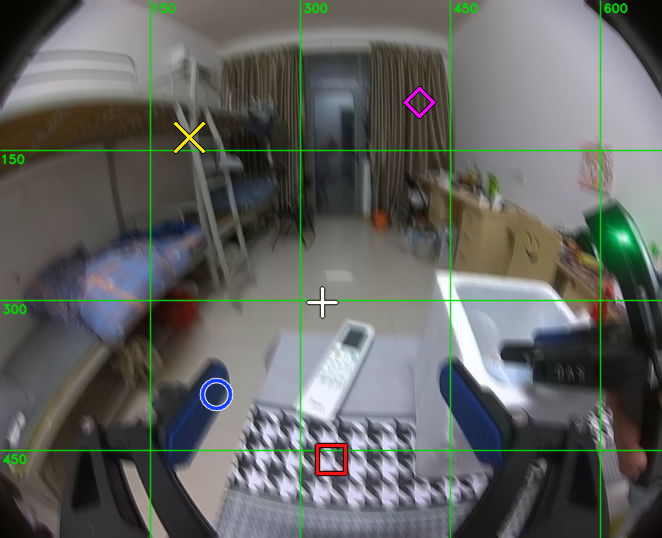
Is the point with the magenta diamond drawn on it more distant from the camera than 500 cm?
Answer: no
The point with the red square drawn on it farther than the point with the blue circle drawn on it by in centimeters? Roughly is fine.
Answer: approximately 15 cm
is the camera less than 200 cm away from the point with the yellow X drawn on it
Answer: yes
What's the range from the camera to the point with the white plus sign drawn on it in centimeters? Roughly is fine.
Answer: approximately 187 cm
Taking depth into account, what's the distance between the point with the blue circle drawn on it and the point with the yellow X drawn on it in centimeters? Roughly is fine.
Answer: approximately 163 cm
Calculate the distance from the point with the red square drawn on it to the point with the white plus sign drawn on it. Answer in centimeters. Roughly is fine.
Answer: approximately 163 cm
